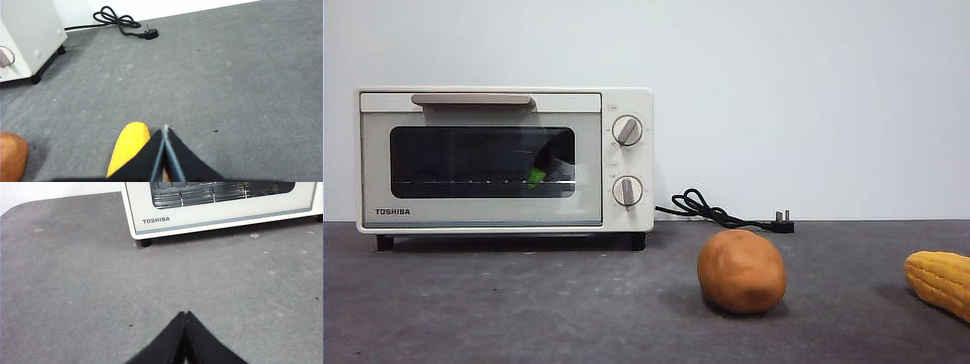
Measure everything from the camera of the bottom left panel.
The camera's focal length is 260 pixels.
Tell me the gap between the fingertips and the oven located at (225, 183). Use a full sentence. The separation between the fingertips and the oven located at (225, 183) measures 12.8 inches.
